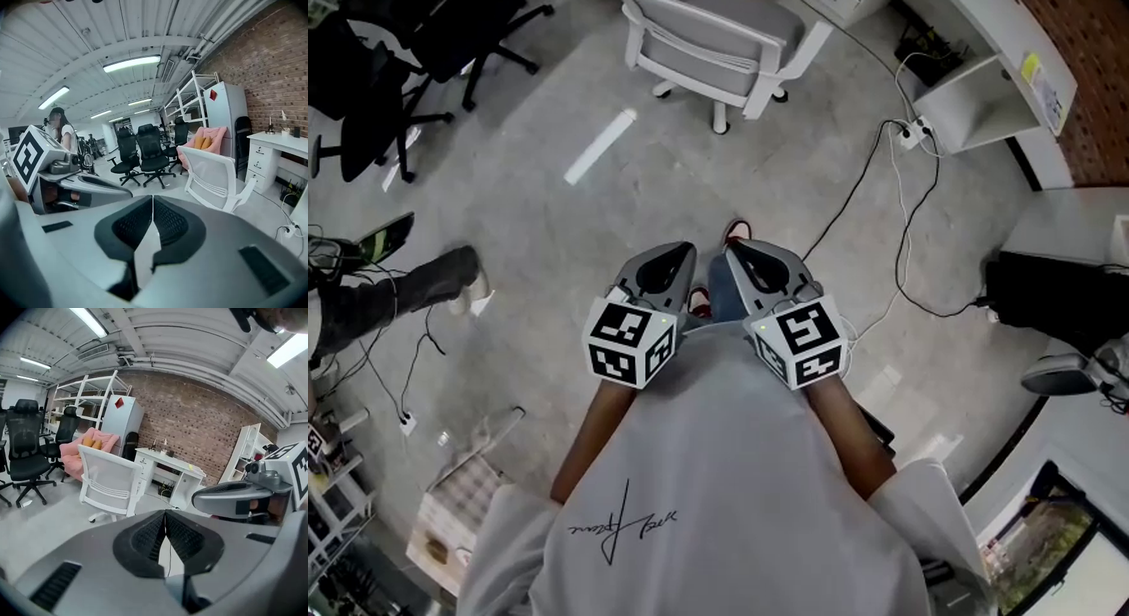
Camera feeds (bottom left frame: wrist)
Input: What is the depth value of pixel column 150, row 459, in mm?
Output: That's 1466 millimetres.
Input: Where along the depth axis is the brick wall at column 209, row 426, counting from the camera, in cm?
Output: Roughly 157.0 centimetres.
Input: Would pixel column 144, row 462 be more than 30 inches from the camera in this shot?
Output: Yes
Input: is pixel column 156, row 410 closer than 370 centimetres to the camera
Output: Yes
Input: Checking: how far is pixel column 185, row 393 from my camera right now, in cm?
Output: Pixel column 185, row 393 sits about 156.6 centimetres away.
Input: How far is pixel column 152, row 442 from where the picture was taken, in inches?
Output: Pixel column 152, row 442 sits about 77.3 inches away.
